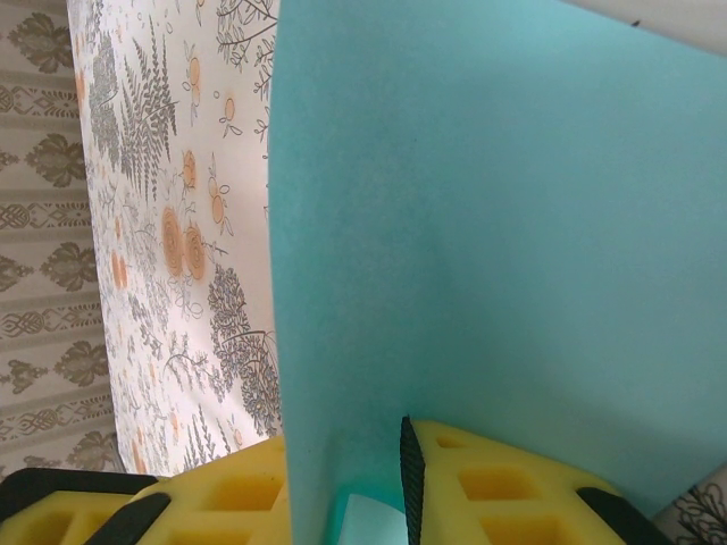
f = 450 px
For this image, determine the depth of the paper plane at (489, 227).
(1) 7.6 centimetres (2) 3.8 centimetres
(1) 7.6 centimetres
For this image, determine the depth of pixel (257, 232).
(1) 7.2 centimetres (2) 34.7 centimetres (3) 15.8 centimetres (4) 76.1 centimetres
(3) 15.8 centimetres
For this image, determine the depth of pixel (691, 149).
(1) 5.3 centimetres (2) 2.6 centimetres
(1) 5.3 centimetres
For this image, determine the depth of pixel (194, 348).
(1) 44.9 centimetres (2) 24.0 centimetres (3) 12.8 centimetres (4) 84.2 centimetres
(2) 24.0 centimetres
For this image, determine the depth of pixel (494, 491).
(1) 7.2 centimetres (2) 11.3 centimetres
(1) 7.2 centimetres
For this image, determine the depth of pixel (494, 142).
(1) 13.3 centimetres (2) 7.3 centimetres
(2) 7.3 centimetres
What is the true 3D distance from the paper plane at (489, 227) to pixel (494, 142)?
1.4 centimetres.
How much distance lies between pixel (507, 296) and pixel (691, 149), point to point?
3.3 centimetres.
